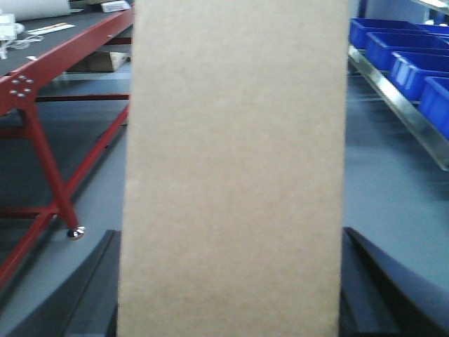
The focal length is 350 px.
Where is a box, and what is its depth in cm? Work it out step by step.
Position in the image: (236, 140)
Edge pixels: (126, 165), (343, 172)
Size in pixels = √((343 − 126)² + (172 − 165)²) = 217 px
Physical size ≈ 4.7 cm
Depth = focal length × physical size ÷ size in pixels = 350 × 4.7 ÷ 217 = 7.6 cm
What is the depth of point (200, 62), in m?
0.075
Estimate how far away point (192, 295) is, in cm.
7.5
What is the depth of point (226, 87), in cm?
7.5
